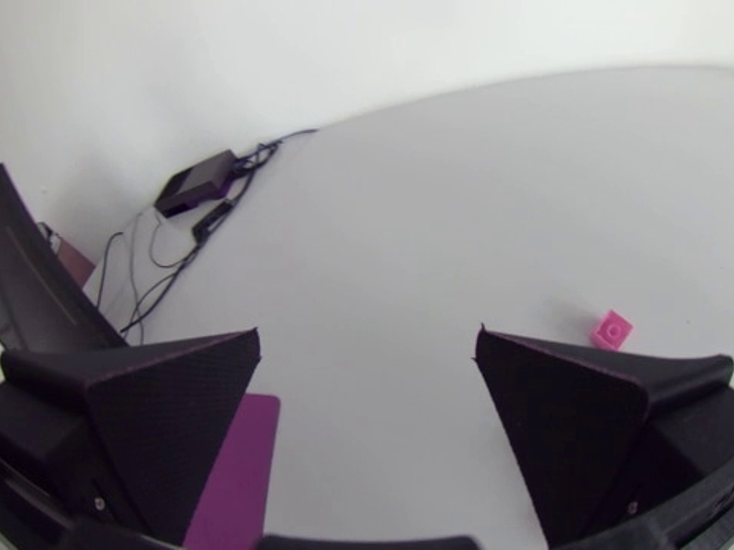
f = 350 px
### Distance to the spot at pixel (x=193, y=225) exceeds distance to the spot at pixel (x=620, y=191) by how much? Answer in millimetres. No need to be exact. Just the number.
363

### For the spot at pixel (x=456, y=92) and the spot at pixel (x=392, y=356), how much farther from the camera is the first? Answer in millimetres. No need to be exact. Just the number.
234

### Guess how far the spot at pixel (x=95, y=196) is from the lens. Answer in millimetres. No need to be exact. Just the number.
986

### Depth to the spot at pixel (x=419, y=537), please. Answer in millimetres. No need to be exact. Just the number.
246

### What is the distance between the camera and the spot at pixel (x=424, y=349)? Answer in millimetres. No need to be exact. Just the number.
352

### Estimate the true distance between the spot at pixel (x=193, y=225) and the spot at pixel (x=419, y=537). Answer in millimetres. No need to be exact. Just the number.
723

